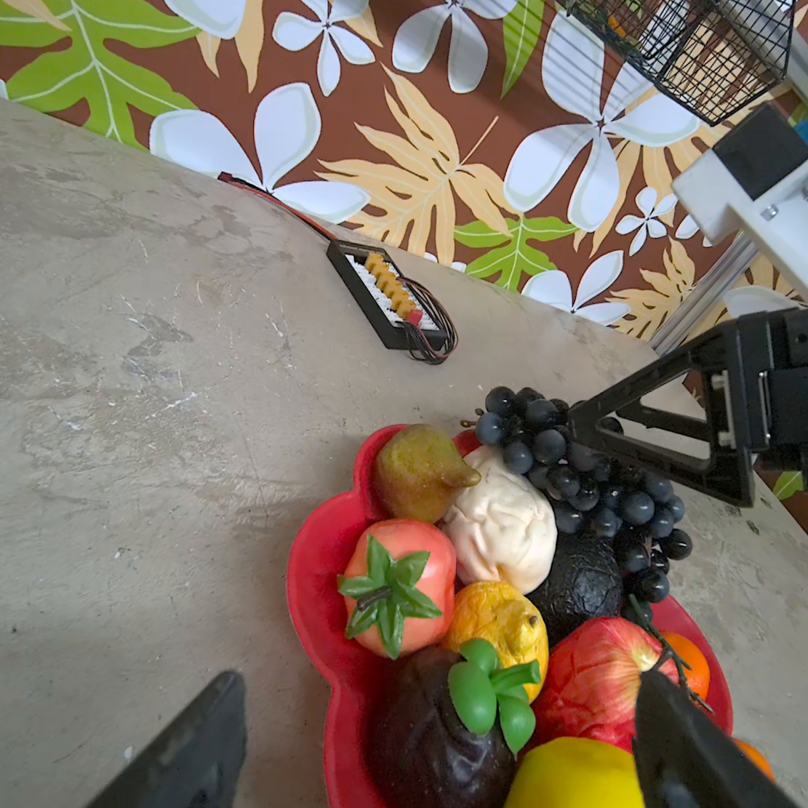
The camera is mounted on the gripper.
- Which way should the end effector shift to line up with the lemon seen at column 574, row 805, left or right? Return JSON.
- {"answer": "right"}
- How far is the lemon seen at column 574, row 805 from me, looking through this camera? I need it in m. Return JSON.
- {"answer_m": 0.164}
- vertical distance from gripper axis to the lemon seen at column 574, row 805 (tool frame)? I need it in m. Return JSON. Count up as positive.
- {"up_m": -0.092}
